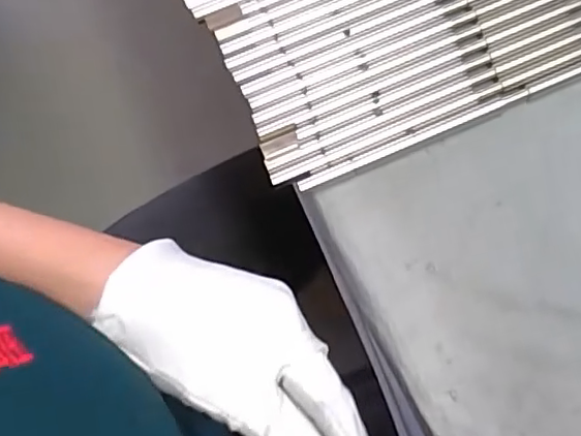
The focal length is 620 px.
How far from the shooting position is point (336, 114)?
308 mm

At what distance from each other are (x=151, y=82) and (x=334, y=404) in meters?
1.040

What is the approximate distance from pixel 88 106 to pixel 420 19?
3.242ft

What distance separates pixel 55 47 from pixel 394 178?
1.045 m

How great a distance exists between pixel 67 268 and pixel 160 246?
0.038m

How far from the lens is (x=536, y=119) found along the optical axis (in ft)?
0.985

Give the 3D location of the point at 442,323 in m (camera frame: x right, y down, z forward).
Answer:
(0.071, 0.049, 0.283)

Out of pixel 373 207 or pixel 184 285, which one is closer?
pixel 184 285

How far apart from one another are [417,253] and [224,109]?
95.6cm

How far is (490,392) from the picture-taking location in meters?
0.275

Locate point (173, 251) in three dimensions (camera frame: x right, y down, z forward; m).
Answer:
(-0.050, 0.015, 0.277)

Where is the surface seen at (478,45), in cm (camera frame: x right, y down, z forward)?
(9.5, -8.7, 31.0)

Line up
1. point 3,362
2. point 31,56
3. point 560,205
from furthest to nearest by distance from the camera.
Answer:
point 31,56, point 560,205, point 3,362

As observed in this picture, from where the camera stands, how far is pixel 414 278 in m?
0.290

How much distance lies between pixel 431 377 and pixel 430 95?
0.449 ft

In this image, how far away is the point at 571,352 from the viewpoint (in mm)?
274

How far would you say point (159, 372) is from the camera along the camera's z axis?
24.9 centimetres

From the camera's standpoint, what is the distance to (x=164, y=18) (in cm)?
117.9

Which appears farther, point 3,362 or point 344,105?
point 344,105

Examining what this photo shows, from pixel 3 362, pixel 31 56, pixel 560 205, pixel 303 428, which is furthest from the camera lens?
pixel 31 56

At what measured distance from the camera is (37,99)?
1.194 metres

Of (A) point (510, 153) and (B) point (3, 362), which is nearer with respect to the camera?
(B) point (3, 362)

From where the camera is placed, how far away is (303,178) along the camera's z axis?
30.3 cm
